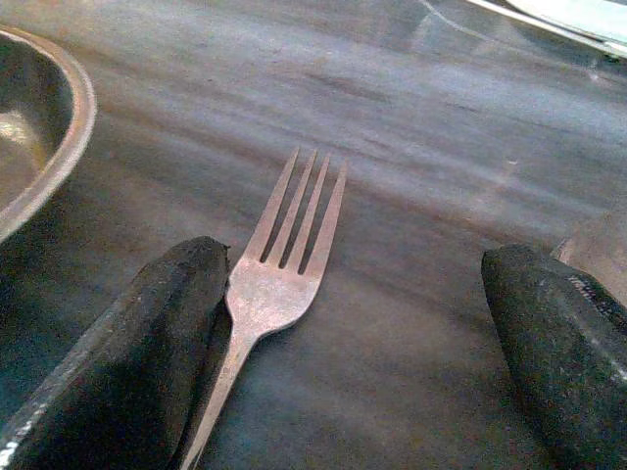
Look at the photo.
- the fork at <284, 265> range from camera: 11.4 cm
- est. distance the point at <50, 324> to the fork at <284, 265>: 5.9 cm
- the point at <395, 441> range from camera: 8.6 cm
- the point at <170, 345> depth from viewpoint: 6.9 cm
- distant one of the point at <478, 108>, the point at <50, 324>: The point at <478, 108>
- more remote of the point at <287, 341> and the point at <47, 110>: The point at <47, 110>
